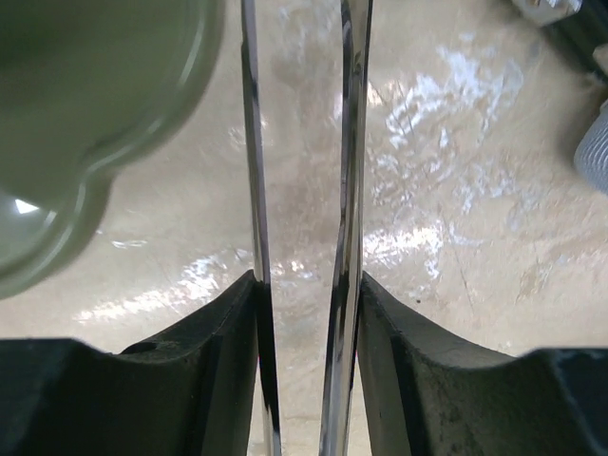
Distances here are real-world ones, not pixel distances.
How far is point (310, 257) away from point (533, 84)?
0.14 m

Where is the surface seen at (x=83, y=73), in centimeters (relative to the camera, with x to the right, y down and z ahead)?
(-10.2, -7.2, 16.5)

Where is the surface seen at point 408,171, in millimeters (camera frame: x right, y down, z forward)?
(49, -32, 189)

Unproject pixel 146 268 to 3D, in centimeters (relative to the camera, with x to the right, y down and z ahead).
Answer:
(-8.8, 1.8, 20.0)

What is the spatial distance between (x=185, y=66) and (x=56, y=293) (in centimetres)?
14.1

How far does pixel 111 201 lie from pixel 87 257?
0.04 meters

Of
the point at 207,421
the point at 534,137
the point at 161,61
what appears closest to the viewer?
the point at 207,421

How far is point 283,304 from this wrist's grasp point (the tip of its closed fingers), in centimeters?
6.5

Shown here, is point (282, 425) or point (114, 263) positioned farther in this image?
point (282, 425)

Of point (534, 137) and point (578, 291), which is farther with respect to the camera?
point (578, 291)

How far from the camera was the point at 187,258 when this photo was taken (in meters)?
0.20

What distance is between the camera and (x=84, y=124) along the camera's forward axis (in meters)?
0.17

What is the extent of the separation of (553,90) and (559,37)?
0.98 inches

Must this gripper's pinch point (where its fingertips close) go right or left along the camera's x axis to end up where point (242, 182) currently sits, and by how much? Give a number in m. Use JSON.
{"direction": "left", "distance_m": 0.033}

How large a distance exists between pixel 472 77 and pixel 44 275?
0.769ft

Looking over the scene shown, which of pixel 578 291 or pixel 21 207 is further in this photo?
pixel 578 291

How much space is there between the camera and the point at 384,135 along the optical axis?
0.601 feet

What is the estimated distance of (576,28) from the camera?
15.1 centimetres

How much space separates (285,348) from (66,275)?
12.6 centimetres

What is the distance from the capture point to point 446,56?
17.3 cm

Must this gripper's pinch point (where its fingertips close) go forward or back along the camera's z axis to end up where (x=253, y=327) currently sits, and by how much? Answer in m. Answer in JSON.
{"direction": "back", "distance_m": 0.028}

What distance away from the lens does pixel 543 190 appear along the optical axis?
194 mm

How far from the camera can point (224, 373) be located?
0.08 m

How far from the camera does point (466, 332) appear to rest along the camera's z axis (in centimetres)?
21.9

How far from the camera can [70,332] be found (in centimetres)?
21.0

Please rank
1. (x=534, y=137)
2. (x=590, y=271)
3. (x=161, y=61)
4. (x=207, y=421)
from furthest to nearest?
(x=590, y=271)
(x=534, y=137)
(x=161, y=61)
(x=207, y=421)

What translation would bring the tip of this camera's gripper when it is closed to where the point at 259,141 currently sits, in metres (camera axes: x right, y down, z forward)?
(-0.024, -0.063, 0.033)
